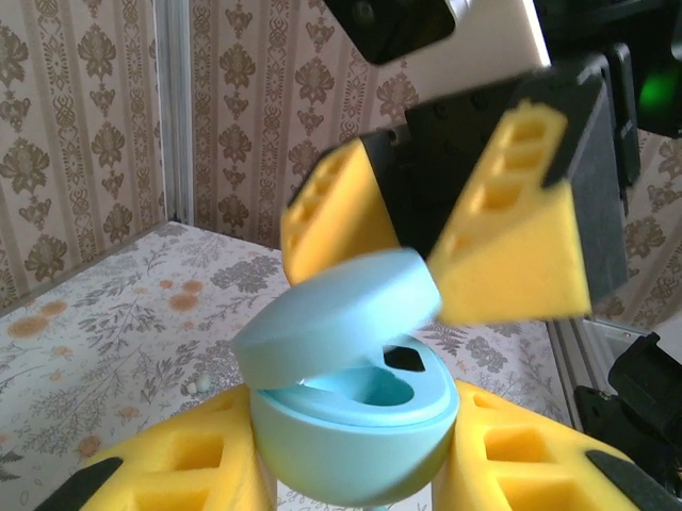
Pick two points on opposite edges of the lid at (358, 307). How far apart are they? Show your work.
True span ≈ 4.0 cm
Opposite edges: (239, 365), (429, 274)
Apparent span = √((429 − 239)² + (365 − 274)²) = 211 px
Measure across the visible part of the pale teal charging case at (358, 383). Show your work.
True span ≈ 4.2 cm
Opposite edges: (250, 410), (443, 363)
Apparent span = √((443 − 250)² + (410 − 363)²) = 199 px
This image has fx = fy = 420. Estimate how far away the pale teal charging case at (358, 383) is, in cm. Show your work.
Distance = focal length × true span ÷ apparent span = 420 × 4.2 ÷ 199 = 8.9 cm
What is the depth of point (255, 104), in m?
0.73
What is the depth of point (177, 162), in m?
0.80
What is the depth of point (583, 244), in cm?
9.3
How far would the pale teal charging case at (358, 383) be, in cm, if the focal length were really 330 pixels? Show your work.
Distance = focal length × true span ÷ apparent span = 330 × 4.2 ÷ 199 = 7.0 cm
